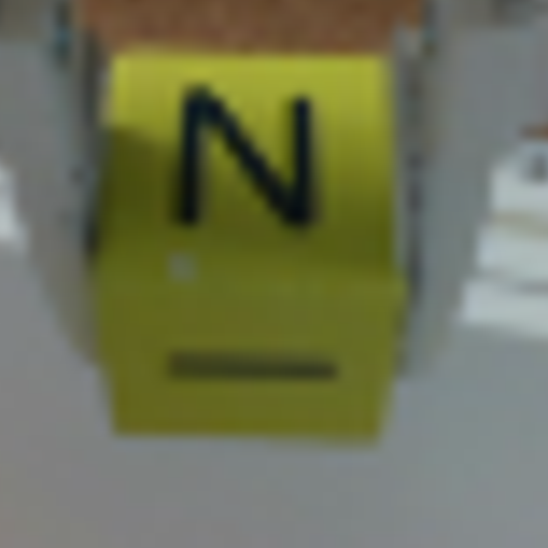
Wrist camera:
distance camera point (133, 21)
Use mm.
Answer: 331 mm
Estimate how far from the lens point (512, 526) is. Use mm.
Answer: 341 mm
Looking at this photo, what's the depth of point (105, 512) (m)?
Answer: 0.363 m
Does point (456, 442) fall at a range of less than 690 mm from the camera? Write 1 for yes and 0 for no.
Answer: 1
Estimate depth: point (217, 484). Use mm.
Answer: 348 mm
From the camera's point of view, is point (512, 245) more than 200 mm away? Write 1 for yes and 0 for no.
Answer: 1
